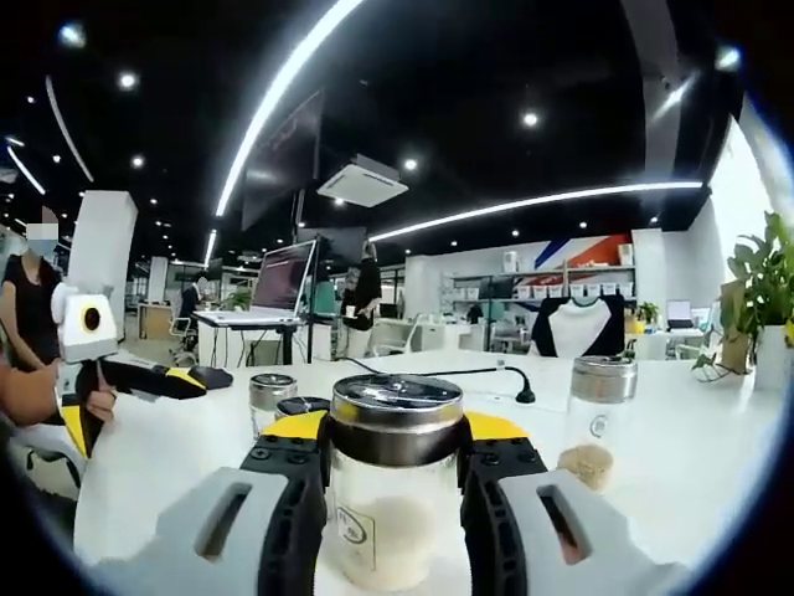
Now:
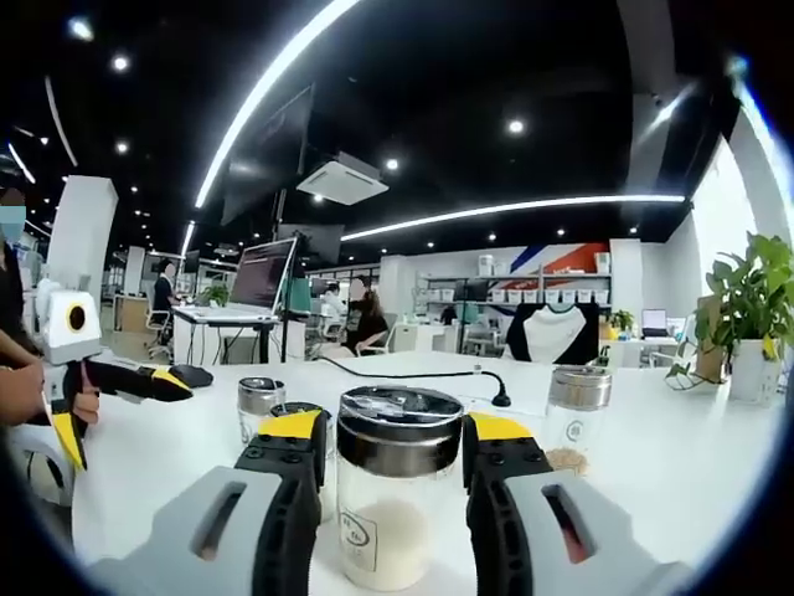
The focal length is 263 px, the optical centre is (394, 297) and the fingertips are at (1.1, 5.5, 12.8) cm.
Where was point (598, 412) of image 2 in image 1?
[623, 405]
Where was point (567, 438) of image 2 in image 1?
[591, 434]
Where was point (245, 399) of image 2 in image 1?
[256, 395]
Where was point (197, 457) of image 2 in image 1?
[211, 457]
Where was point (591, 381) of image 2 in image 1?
[615, 370]
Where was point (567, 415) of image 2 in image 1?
[591, 409]
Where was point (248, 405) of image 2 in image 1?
[259, 401]
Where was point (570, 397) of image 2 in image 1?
[592, 389]
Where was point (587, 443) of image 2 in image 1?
[612, 439]
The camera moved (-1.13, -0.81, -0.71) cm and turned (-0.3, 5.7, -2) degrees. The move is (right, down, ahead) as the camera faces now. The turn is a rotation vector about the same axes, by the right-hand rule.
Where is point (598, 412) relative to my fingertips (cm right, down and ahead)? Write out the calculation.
Match in image 1: (623, 405)
Lens distortion: too large to triangulate
Depth: about 13.4 cm
Right of the camera: about 14.9 cm
Down from the camera: about 8.4 cm
From the fingertips = (right, down, depth) - fingertips = (14.9, 8.4, 13.4) - (1.1, 5.5, 12.8) = (13.8, 2.9, 0.6) cm
Would closing now pinch that exact spot? no
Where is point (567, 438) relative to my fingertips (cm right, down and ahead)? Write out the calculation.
Match in image 1: (591, 434)
Lens distortion: too large to triangulate
Depth: about 14.3 cm
Right of the camera: about 12.9 cm
Down from the camera: about 10.6 cm
From the fingertips = (right, down, depth) - fingertips = (12.9, 10.6, 14.3) - (1.1, 5.5, 12.8) = (11.8, 5.1, 1.5) cm
Would closing now pinch that exact spot? no
